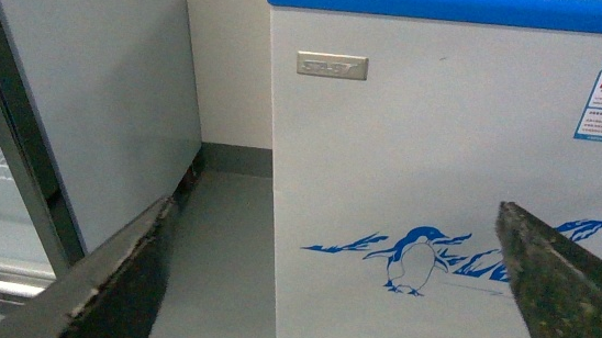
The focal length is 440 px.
> State the lateral offset of the fridge at (458,29) with respect to the gripper tips. Measure in cm. A rough figure will do. Count right as positive.
14
> Along the gripper's forward direction, how far do the fingertips have left to the fridge at (458,29)? Measure in cm. A rough figure will do.
30
